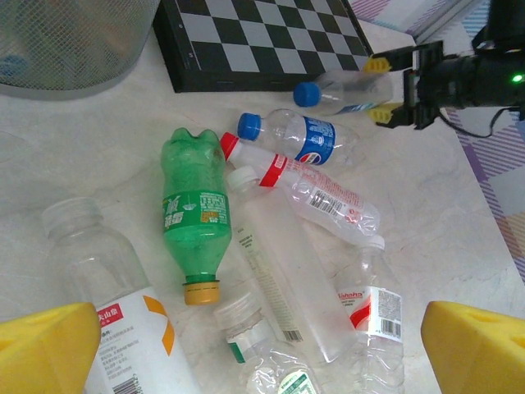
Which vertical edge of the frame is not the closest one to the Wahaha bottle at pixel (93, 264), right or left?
Right.
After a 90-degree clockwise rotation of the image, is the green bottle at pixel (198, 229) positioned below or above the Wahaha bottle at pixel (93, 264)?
Below.
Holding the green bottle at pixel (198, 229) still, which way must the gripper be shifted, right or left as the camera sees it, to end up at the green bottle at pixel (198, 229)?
Left.
